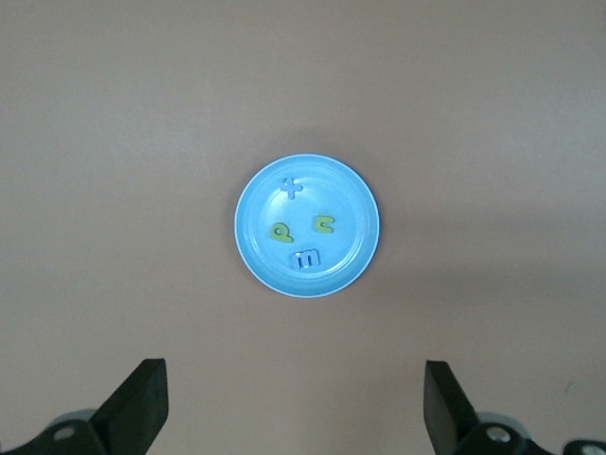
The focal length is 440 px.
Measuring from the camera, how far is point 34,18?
60.6 cm

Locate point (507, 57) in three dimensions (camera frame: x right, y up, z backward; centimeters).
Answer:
(28.6, 23.9, -59.3)

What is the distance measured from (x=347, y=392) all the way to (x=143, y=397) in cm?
57.0

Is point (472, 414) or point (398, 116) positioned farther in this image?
point (398, 116)

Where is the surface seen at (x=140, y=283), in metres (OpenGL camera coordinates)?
(-0.235, -0.082, -0.646)

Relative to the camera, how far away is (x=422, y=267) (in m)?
0.631

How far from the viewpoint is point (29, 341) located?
66.1 centimetres

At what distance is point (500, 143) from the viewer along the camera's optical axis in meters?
0.607

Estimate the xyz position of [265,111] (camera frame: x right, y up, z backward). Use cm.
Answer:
(-5.1, 16.3, -61.1)

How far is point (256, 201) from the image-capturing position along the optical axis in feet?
2.022

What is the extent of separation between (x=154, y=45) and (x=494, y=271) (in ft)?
1.904

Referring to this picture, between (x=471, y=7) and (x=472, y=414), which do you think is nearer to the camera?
(x=472, y=414)

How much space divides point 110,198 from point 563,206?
0.653 metres

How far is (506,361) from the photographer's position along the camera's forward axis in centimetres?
64.4

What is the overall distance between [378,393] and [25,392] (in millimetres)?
528

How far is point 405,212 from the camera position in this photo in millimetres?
622

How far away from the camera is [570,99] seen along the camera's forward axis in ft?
1.959

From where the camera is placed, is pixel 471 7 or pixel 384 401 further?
pixel 384 401

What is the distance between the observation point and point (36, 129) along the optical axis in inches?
24.55

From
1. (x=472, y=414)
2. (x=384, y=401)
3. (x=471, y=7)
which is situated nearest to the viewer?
(x=472, y=414)

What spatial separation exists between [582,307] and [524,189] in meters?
0.202

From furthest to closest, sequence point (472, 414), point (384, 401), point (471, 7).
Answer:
point (384, 401), point (471, 7), point (472, 414)

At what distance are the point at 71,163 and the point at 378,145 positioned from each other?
1.424ft
